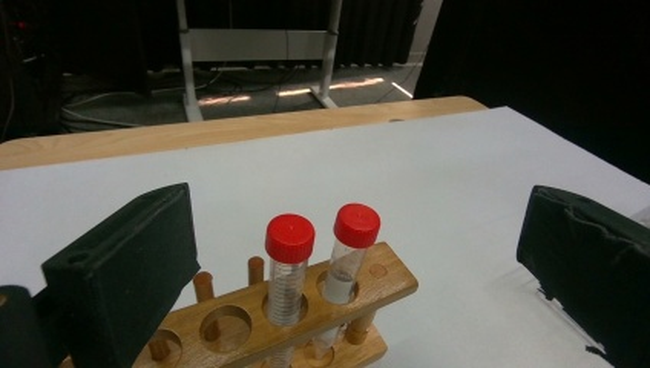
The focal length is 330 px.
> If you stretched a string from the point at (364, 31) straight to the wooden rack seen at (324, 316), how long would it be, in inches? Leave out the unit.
98.2
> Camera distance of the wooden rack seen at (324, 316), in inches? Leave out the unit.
6.5
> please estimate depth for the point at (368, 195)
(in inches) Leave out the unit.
14.9
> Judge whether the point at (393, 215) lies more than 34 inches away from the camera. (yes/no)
no
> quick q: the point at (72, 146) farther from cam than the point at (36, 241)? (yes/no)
yes
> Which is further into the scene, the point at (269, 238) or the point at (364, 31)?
point at (364, 31)
